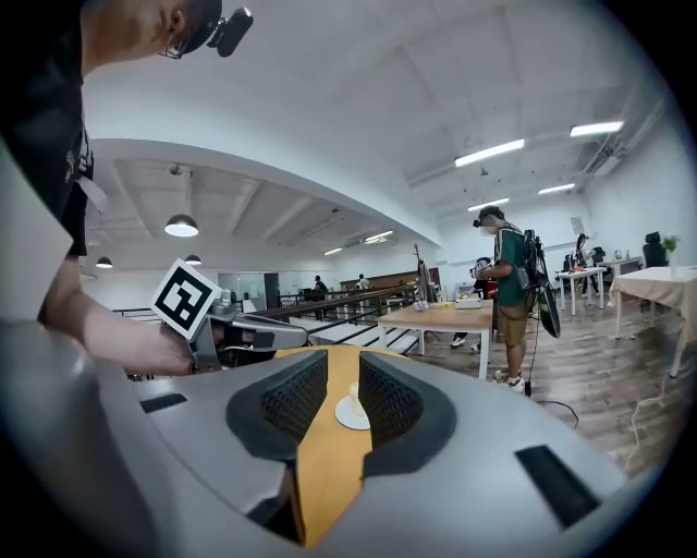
<question>Distance of point (423,316) from the lens?
a) 7.4 metres
b) 2.4 metres
c) 1.4 metres
d) 4.3 metres</question>
<answer>c)</answer>
<question>What's the extra depth of point (265,205) beyond point (448,361)?
a) 4.8 metres
b) 8.9 metres
c) 16.5 metres
d) 2.6 metres</question>
<answer>d)</answer>
<question>Which is more close to camera, point (366,191) or point (443,169)?
a) point (366,191)
b) point (443,169)</question>
<answer>a)</answer>
<question>what is distance of point (356,131) to the camera
a) 2.3 metres
b) 1.2 metres</question>
<answer>a)</answer>
<question>Depth estimate for point (221,222), please.
a) 8.2 metres
b) 2.8 metres
c) 1.6 metres
d) 4.8 metres</question>
<answer>d)</answer>
